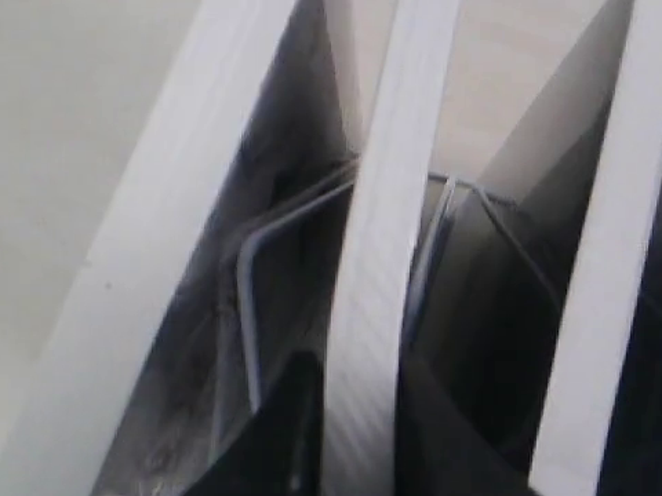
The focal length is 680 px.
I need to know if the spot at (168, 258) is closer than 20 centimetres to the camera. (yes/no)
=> yes
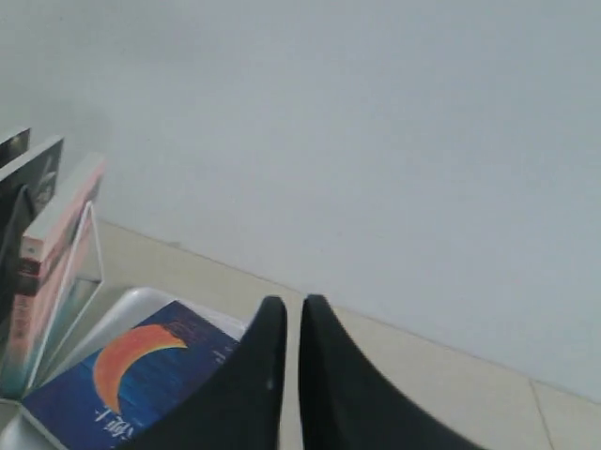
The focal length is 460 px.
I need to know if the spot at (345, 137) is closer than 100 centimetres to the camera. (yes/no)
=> yes
